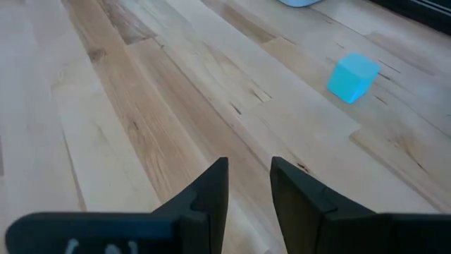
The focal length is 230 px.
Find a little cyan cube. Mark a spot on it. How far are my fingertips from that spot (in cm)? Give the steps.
Where the fingertips would meet: at (251, 167), depth ≈ 10.9 cm
Little cyan cube: at (356, 70), depth ≈ 20.1 cm
Forward = object depth − fingertip depth = 20.1 − 10.9 = 9.2 cm
Right of the fingertips ≈ 10.1 cm
Down from the fingertips ≈ -6.9 cm
Distance = √(forward² + right² + down²) = √(9.2² + 10.1² + (-6.9)²) = 15.3 cm
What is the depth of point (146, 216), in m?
0.036
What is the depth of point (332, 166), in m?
0.176
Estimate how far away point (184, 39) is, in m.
0.277
